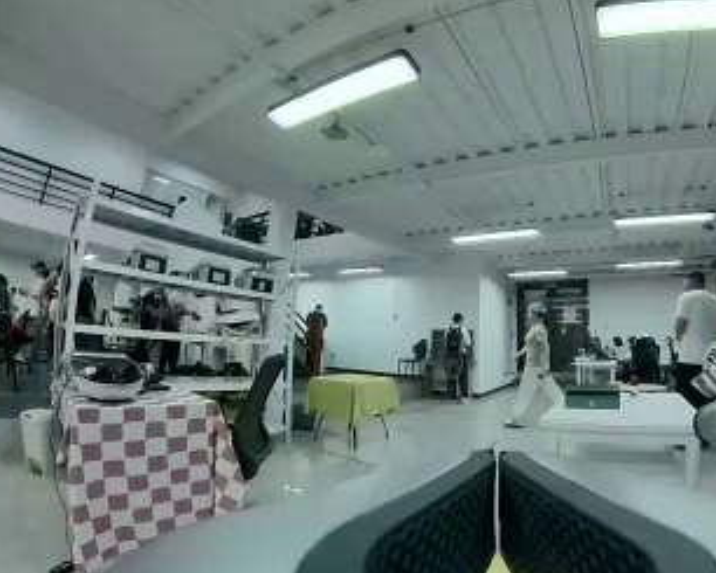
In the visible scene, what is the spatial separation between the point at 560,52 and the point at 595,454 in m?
2.497

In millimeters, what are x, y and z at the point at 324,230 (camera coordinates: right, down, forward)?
(-614, -986, 6509)

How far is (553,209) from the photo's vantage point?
433.4 centimetres

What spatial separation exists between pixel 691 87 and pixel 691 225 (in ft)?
8.984

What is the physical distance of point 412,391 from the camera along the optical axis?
587.8 centimetres

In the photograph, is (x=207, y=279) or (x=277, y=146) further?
(x=277, y=146)

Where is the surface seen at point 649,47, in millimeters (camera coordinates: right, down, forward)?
(1756, -1653, 1515)

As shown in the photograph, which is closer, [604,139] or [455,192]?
[604,139]

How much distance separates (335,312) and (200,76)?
14.968 ft

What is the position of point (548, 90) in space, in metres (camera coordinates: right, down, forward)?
(1.356, -1.565, 2.240)

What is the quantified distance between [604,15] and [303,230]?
5.964 metres

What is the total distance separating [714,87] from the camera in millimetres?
1521

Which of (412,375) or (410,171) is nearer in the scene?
(410,171)

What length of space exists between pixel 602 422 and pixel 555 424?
178 millimetres

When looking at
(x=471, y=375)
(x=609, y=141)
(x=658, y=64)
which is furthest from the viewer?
(x=471, y=375)

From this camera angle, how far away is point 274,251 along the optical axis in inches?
149.71

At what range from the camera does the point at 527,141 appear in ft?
9.713

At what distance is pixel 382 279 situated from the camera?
6238 mm

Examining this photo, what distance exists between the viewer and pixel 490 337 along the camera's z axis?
525.6 centimetres

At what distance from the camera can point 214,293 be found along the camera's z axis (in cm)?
355.9

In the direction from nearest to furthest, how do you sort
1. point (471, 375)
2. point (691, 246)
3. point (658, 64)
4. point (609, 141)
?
point (658, 64) < point (609, 141) < point (691, 246) < point (471, 375)

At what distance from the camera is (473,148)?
128.87 inches

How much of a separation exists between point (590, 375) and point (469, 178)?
11.470 ft
